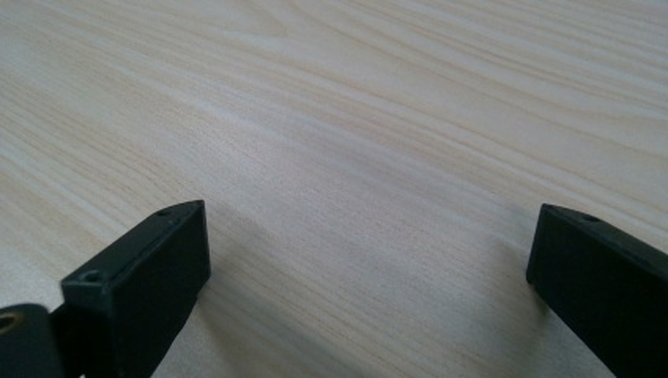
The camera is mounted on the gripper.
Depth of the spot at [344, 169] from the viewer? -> 0.116 m.
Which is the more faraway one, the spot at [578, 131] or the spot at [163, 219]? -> That would be the spot at [578, 131].
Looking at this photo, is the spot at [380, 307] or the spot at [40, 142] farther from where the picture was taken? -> The spot at [40, 142].
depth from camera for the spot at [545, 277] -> Close to 0.080 m.
